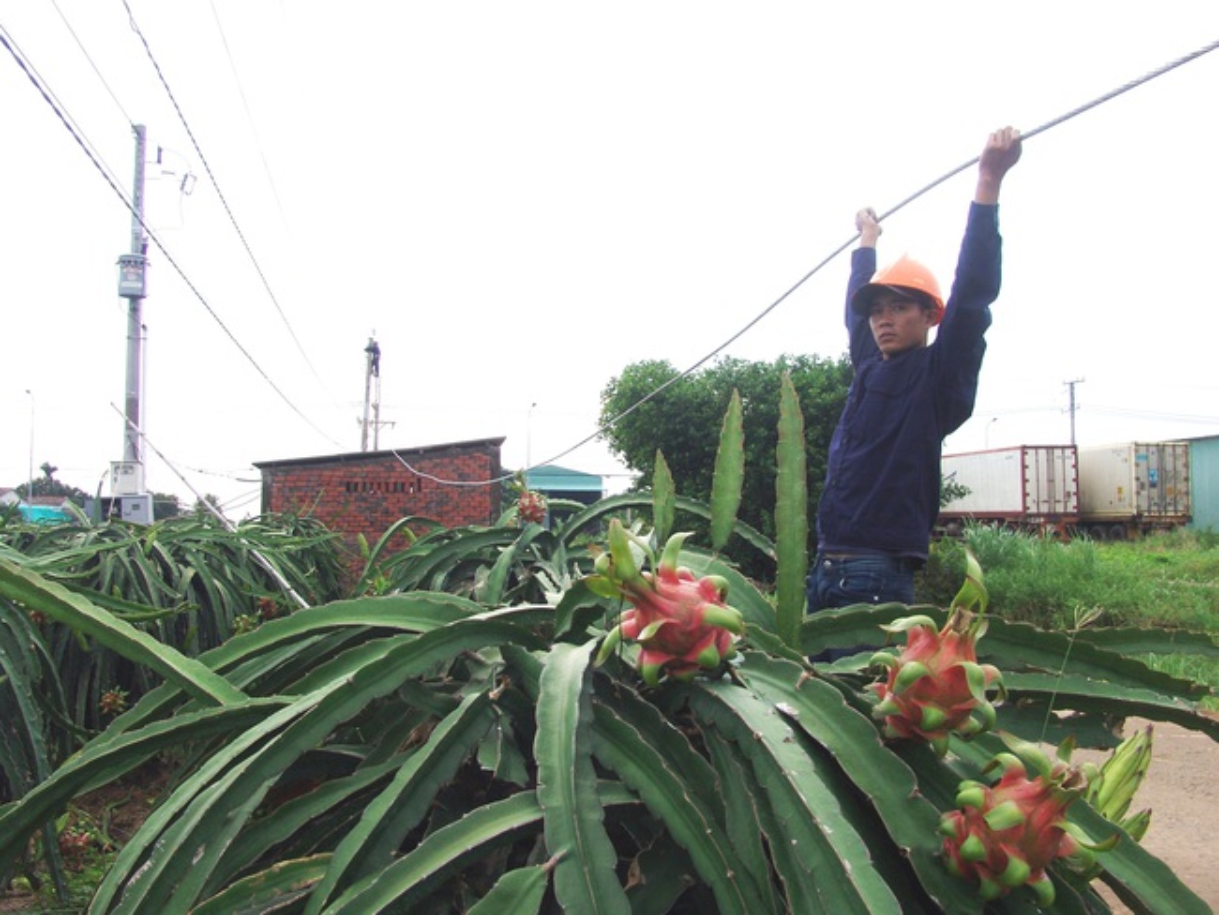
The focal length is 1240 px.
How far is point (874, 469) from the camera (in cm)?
372.4
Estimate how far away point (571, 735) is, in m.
1.98
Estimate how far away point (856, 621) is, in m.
2.29
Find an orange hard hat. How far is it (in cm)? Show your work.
Pixel: (902, 285)
Opposite edges: (856, 291), (938, 285)
Size in the image = √((938 - 856)² + (291 - 285)²) = 82 px
Real size ≈ 24.9 cm
Depth = focal length × real size / size in the image = 1240 × 24.9 / 82 = 376.5 cm
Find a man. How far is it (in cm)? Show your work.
Pixel: (902, 398)
Opposite edges: (831, 653), (996, 132)
Size in the image = √((996 - 831)² + (653 - 132)²) = 547 px
Real size ≈ 162.4 cm
Depth = focal length × real size / size in the image = 1240 × 162.4 / 547 = 368.1 cm
